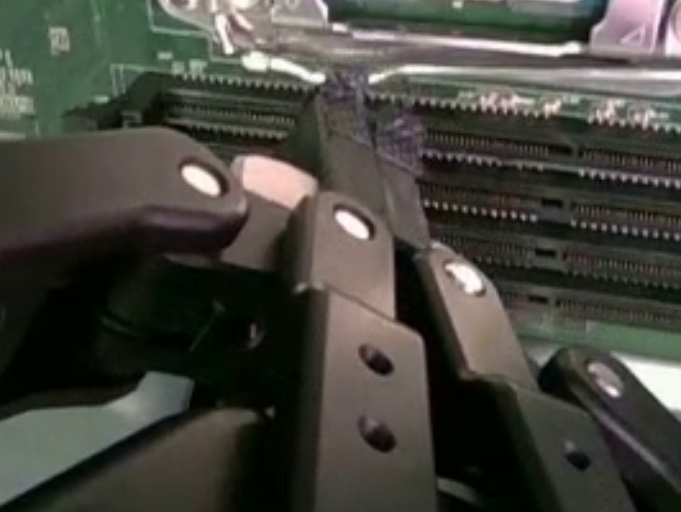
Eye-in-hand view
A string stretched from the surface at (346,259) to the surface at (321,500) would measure 4.3 centimetres.
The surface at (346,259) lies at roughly 11.3 centimetres from the camera.
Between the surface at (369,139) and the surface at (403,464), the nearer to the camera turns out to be the surface at (403,464).
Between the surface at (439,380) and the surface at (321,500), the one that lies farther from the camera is the surface at (439,380).
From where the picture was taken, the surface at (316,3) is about 15.8 centimetres away.
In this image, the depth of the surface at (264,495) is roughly 8.2 centimetres.
